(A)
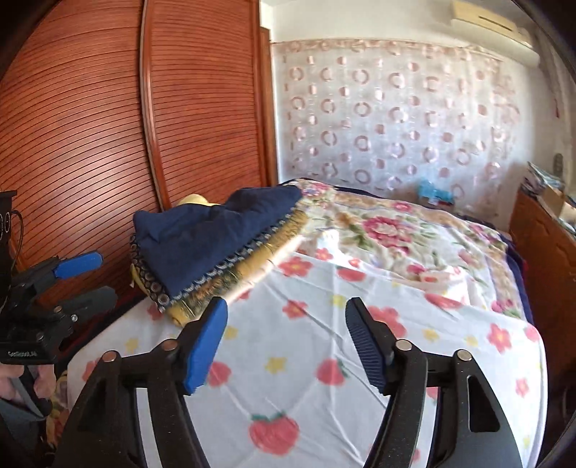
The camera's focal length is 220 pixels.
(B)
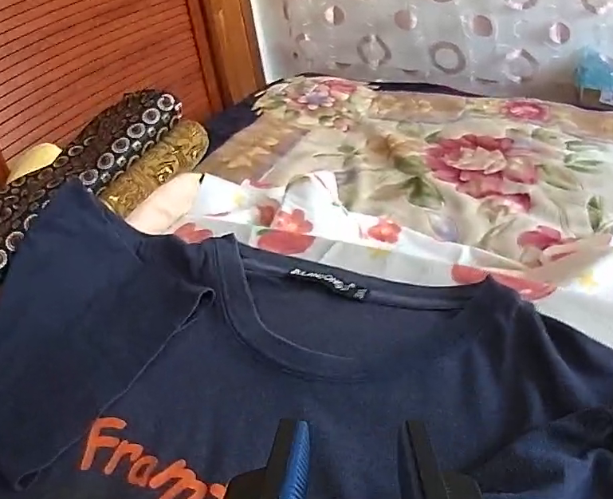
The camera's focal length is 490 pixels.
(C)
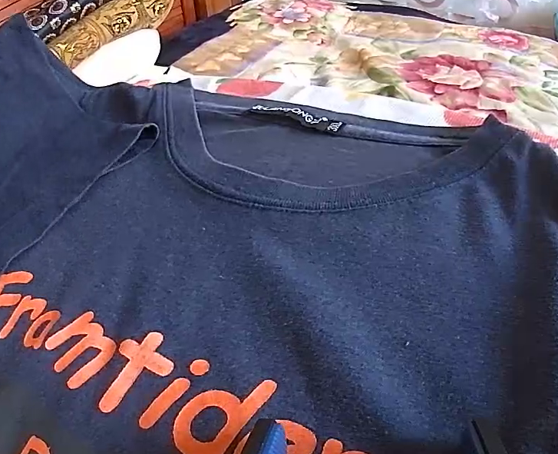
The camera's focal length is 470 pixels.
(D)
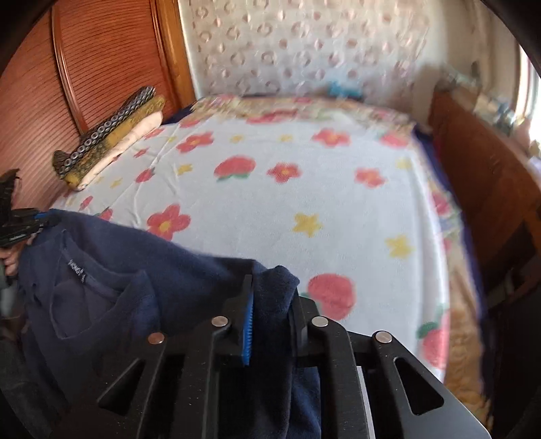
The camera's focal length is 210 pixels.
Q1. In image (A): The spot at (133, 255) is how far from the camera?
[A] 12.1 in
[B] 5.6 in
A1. A

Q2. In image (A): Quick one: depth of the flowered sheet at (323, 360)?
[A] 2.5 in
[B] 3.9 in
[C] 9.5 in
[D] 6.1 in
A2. C

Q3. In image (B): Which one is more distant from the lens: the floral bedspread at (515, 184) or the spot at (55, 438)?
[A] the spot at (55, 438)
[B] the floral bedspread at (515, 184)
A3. B

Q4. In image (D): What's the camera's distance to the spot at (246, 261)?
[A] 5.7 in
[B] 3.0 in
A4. A

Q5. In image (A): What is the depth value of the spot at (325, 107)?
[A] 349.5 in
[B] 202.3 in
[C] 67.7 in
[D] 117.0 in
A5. C

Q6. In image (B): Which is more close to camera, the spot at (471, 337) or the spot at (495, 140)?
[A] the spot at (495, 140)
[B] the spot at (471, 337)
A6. B

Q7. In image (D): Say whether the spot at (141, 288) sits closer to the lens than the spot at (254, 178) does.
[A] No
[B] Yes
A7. B

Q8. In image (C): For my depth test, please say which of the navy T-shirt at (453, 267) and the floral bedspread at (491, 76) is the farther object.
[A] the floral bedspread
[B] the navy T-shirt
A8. A

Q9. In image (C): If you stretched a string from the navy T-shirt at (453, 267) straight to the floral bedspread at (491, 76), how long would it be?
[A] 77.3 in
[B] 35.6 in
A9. B

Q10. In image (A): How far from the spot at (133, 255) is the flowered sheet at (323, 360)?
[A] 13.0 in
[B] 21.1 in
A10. A

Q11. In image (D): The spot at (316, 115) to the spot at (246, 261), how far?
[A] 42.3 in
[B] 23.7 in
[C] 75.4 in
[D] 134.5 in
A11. A

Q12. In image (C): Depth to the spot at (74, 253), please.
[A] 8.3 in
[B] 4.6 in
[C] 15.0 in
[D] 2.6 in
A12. A

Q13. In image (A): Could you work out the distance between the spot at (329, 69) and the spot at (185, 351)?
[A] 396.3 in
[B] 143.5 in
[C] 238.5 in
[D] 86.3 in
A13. D

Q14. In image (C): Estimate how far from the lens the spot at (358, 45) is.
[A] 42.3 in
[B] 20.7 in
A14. A

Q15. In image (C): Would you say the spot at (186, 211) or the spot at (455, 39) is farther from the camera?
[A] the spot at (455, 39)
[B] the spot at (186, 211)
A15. A

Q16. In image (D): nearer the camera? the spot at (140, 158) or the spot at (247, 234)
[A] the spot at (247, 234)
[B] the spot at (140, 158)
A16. A

